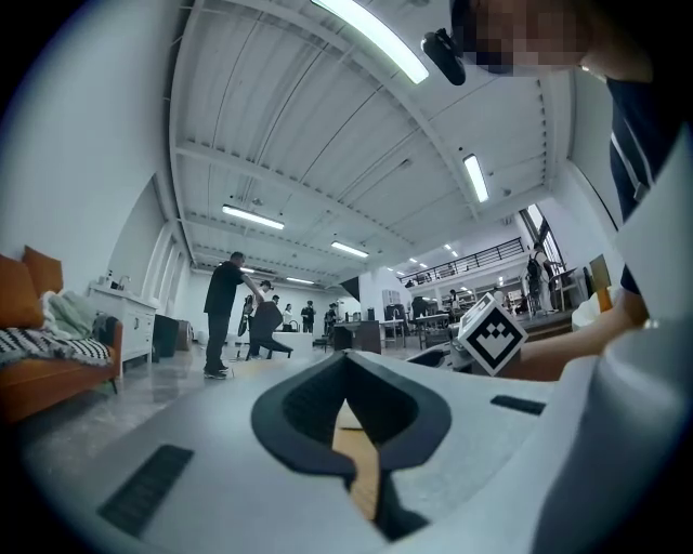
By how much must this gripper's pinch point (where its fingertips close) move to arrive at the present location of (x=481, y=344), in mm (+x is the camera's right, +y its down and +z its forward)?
(143, 25, 30)

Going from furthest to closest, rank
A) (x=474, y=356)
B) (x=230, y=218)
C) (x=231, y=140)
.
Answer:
1. (x=230, y=218)
2. (x=231, y=140)
3. (x=474, y=356)

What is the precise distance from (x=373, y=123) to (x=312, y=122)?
0.754 metres

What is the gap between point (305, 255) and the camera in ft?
15.473

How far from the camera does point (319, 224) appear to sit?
11.887ft

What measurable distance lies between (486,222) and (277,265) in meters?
5.751

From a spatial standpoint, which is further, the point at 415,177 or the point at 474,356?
the point at 415,177

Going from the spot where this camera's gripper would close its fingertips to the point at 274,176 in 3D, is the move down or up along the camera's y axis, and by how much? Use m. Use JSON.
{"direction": "up", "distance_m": 1.531}

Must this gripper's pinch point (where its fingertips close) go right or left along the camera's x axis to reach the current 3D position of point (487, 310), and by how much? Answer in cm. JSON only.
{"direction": "right", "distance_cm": 15.5}

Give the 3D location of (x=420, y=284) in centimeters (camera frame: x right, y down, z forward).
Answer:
(241.5, 34.5, 488.6)

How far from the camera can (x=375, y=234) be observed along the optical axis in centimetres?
410.1

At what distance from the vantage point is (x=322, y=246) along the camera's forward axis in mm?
4589

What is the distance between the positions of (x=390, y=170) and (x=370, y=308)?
3.465 m

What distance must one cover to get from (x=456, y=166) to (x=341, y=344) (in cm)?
377.0

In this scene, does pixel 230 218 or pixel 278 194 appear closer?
pixel 278 194

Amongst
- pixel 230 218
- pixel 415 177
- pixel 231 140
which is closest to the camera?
pixel 231 140

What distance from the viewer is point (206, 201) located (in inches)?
99.34

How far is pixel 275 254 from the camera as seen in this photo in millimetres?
4660

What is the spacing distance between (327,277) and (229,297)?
3.275 metres

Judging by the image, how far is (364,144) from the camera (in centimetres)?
189.7

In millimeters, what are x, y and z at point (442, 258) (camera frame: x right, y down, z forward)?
(3035, -469, 4613)

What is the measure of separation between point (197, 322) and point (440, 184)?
688.5 cm

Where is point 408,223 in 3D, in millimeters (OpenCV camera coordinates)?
(1538, -1191, 3666)

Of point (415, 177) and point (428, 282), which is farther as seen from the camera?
point (428, 282)

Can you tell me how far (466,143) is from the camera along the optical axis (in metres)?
1.667

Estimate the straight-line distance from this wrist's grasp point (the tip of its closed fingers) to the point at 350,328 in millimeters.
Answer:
2959

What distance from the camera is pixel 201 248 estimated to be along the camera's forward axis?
154.22 inches
